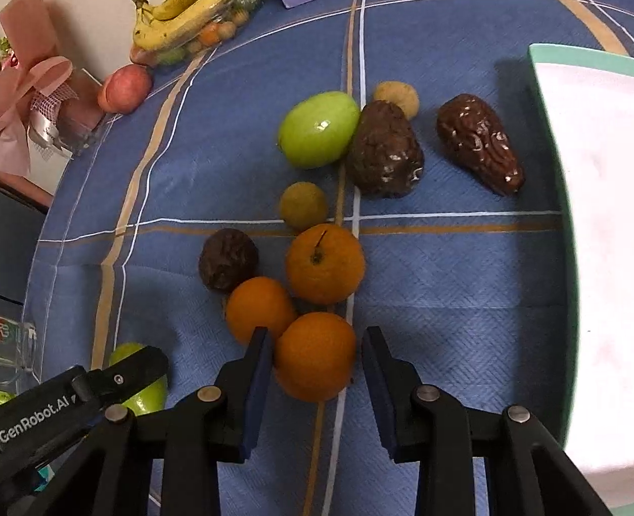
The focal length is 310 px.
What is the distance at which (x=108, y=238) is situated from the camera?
271 mm

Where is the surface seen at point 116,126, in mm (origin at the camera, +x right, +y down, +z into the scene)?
(-323, -212, 391)

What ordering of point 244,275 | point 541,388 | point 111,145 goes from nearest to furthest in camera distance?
1. point 541,388
2. point 244,275
3. point 111,145

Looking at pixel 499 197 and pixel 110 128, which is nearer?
pixel 499 197

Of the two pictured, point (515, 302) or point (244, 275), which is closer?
point (515, 302)

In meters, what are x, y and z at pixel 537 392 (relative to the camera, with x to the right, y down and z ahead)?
(0.094, 0.057, 0.098)

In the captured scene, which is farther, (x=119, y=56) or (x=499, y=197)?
(x=119, y=56)

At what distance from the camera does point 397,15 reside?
0.199 meters

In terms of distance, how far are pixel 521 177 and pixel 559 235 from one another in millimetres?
33

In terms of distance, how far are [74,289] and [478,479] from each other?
1.328 feet

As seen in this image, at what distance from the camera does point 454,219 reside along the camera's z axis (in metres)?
0.139

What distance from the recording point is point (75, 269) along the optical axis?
295 mm

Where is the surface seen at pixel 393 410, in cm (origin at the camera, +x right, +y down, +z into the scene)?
(2.0, 4.0, 7.3)

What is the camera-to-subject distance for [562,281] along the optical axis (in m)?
0.107

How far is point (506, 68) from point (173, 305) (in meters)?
0.276

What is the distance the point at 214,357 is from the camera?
0.559 feet

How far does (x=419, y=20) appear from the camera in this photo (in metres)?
0.187

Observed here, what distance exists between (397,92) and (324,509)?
8.80 inches

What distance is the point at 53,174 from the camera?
18.62 inches

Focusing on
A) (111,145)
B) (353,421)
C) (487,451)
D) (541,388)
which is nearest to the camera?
(487,451)

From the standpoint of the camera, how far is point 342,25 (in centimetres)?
22.2

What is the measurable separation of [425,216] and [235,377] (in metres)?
0.113

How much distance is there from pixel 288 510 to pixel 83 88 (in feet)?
2.034
